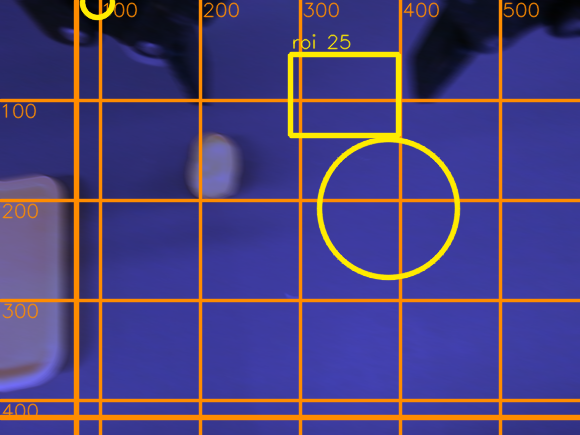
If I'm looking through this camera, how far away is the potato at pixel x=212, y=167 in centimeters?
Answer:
Looks like 43.8 cm.
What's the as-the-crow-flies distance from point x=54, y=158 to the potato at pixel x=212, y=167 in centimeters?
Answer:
About 25.3 cm apart.
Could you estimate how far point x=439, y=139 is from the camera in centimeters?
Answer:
Roughly 51.1 cm from the viewpoint.
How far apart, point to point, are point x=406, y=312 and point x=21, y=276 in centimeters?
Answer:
My estimate is 49.4 cm.
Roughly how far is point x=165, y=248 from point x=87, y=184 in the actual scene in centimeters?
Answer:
14.9 cm or so.
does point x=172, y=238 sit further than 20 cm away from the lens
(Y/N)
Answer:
Y.
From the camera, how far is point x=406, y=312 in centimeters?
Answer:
I'd say 43.8 cm.
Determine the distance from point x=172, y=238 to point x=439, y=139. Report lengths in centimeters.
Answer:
40.3 cm or so.
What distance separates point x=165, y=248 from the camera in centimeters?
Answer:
It's 46.4 cm away.
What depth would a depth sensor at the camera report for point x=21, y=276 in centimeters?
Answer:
Estimated at 44.8 cm.
